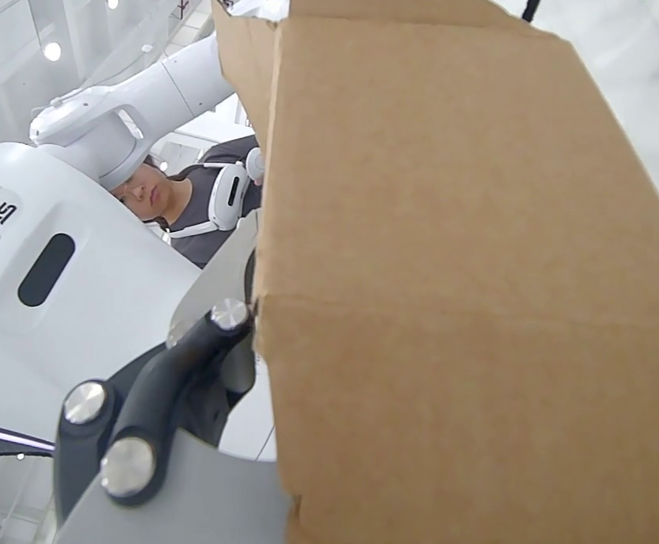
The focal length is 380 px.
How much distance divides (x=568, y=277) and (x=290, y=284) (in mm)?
47

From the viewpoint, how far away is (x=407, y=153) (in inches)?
2.93

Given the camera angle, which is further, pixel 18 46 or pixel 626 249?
pixel 18 46

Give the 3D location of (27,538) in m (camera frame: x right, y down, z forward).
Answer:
(-3.407, 3.084, 4.144)

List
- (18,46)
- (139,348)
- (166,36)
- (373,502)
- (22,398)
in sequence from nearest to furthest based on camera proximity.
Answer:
(373,502) → (22,398) → (139,348) → (18,46) → (166,36)

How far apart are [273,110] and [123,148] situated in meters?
0.485

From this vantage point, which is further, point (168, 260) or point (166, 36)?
point (166, 36)

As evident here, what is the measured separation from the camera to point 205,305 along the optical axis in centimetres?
9.3

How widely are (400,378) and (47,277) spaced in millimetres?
344

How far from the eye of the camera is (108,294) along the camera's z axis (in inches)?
13.10

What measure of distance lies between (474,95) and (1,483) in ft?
19.307

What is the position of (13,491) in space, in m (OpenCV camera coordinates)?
(-3.529, 2.511, 4.044)

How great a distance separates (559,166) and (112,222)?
39.2cm

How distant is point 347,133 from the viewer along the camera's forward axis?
0.075m

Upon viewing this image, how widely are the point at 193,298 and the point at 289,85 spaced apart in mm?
57

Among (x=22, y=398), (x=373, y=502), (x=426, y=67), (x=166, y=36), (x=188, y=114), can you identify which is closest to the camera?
(x=373, y=502)

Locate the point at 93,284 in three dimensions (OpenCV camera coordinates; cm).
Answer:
(-21.6, 1.4, 32.4)

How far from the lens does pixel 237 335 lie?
0.265 feet

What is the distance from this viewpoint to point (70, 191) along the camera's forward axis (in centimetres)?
33.0

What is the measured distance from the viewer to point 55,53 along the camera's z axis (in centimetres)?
402.0

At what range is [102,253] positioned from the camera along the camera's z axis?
338mm

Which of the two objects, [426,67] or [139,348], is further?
[139,348]

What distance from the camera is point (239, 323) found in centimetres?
8.1
